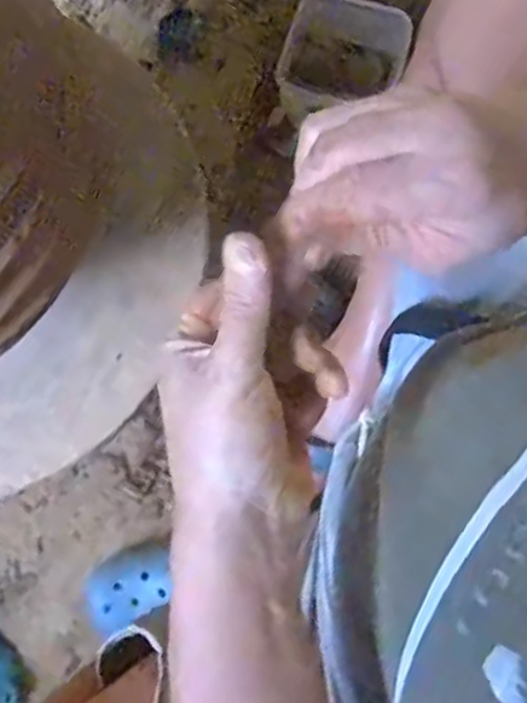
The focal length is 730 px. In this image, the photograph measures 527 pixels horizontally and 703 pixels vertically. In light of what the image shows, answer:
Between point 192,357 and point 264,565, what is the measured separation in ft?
0.314

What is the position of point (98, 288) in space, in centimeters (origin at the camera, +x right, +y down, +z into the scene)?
(-12.9, -4.9, 56.1)

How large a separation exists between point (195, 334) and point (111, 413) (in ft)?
0.686

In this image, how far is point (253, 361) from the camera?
1.040ft

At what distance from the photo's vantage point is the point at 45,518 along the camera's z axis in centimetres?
80.0

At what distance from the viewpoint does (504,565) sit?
27.2 cm

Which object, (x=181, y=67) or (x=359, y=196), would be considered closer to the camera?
(x=359, y=196)

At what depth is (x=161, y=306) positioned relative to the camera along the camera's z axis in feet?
1.849

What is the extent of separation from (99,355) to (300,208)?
280 millimetres

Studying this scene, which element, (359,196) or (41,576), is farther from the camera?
(41,576)

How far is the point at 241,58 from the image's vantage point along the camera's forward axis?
33.56 inches

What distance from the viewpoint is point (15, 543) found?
798 mm

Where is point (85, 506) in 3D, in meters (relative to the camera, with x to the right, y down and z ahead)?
(-0.193, 0.164, 0.806)

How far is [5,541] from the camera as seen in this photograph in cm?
79.8

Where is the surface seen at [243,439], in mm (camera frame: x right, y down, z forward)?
(-9, 37, 320)

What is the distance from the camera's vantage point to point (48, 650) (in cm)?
78.7

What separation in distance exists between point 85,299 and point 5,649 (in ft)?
1.419

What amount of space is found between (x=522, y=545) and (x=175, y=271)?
342 millimetres

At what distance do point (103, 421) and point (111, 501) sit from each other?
28.9cm

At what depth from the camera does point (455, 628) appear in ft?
0.890
